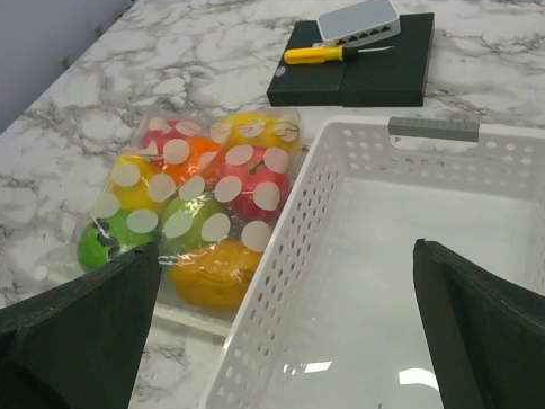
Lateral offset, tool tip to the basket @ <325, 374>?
2 cm to the right
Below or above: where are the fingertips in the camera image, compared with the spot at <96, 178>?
below
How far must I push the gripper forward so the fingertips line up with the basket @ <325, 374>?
4 cm
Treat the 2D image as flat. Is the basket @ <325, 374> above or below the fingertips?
below
